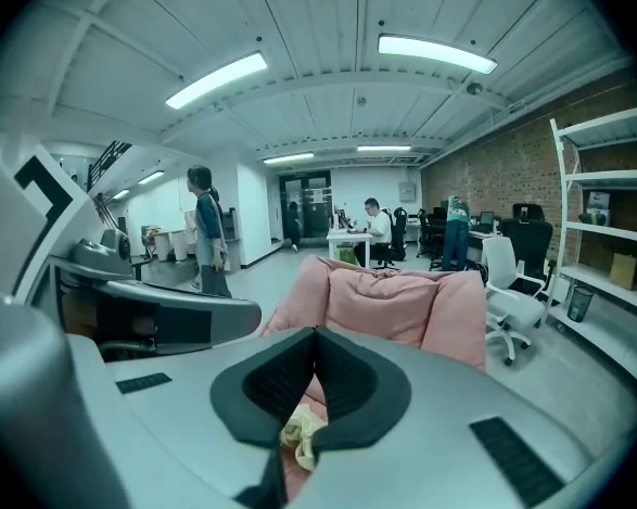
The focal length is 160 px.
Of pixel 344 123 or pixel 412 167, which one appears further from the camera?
pixel 412 167

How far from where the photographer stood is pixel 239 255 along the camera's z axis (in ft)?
11.34

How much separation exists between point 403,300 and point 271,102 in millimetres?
2989

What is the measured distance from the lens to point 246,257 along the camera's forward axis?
3509 millimetres

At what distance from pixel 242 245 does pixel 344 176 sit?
11.551ft

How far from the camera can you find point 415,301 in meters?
0.44

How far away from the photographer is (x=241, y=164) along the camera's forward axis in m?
3.20

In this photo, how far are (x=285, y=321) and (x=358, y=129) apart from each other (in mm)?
3899

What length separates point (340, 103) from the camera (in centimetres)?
205.1

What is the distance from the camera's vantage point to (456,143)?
2.53 meters

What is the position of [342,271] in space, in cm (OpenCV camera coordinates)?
(9.0, 6.6, 61.2)

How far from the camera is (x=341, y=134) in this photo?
313.4 cm

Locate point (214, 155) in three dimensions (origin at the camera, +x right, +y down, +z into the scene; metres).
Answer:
(-2.430, -2.275, 3.059)

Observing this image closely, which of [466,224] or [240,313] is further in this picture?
[466,224]

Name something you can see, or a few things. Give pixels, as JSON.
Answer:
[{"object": "cloth", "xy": [301, 434]}]

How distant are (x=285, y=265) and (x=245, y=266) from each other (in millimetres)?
909

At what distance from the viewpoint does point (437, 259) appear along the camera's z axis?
2816 millimetres

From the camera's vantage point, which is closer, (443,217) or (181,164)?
(443,217)
